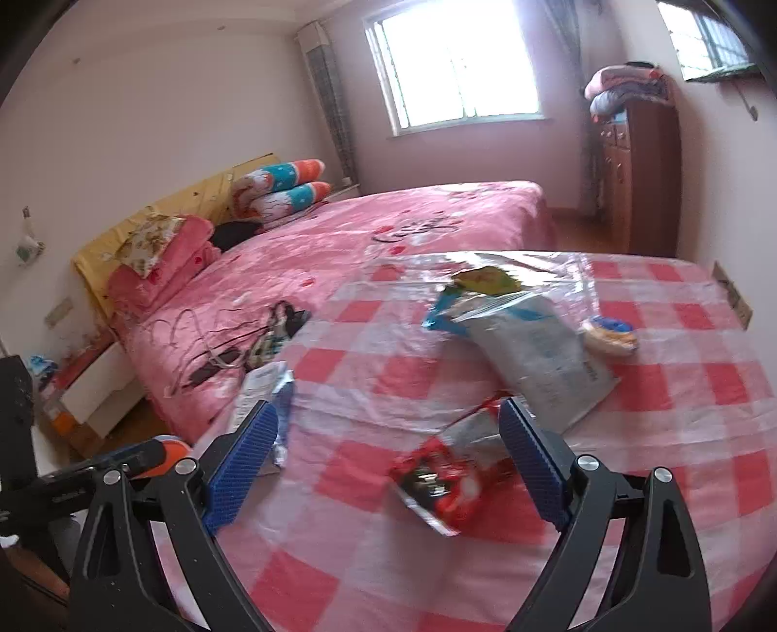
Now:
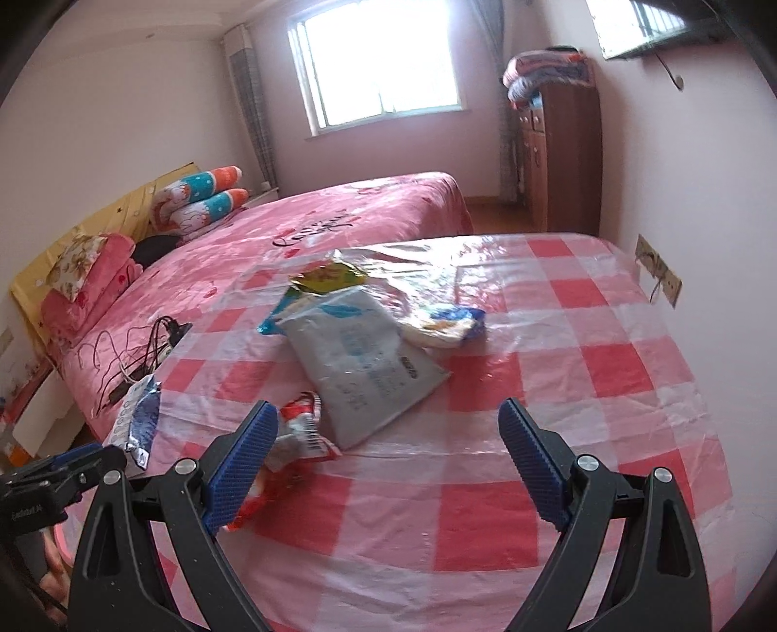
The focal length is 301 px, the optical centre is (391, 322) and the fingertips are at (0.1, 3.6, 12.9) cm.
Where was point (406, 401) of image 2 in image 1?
[590, 401]
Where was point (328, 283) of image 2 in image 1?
[484, 285]
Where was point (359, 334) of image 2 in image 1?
[545, 338]
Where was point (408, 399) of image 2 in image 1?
[591, 400]
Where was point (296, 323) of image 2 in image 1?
[481, 322]
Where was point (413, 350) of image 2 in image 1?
[591, 356]
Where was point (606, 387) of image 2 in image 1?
[721, 397]
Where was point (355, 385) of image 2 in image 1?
[551, 385]
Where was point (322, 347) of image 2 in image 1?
[517, 348]
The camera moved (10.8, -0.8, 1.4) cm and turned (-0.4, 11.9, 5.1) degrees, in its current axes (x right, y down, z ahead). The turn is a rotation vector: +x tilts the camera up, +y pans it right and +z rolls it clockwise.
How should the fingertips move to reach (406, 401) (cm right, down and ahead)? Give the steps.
In image 1: (590, 401)
Lens distortion: too large to triangulate
Depth by eye ≈ 20.7 cm
Right of the camera ≈ 1.1 cm
Down from the camera ≈ 5.6 cm
From the fingertips = (right, down, depth) - fingertips = (1.1, 5.6, 20.7) - (0.1, 3.6, 12.9) = (1.0, 2.0, 7.8) cm
If I closed now, would that point be between the fingertips? no
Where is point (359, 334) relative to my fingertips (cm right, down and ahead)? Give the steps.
In image 1: (545, 338)
Lens distortion: too large to triangulate
Depth by eye ≈ 24.0 cm
Right of the camera = (x - centre x) * depth / focal length = (359 - 391) * 24.0 / 301 = -2.6 cm
Down from the camera = (y - centre y) * depth / focal length = (334 - 322) * 24.0 / 301 = 1.0 cm
From the fingertips = (right, down, depth) - fingertips = (-2.6, 1.0, 24.0) - (0.1, 3.6, 12.9) = (-2.7, -2.6, 11.1) cm
If I closed now, would that point be between the fingertips? no
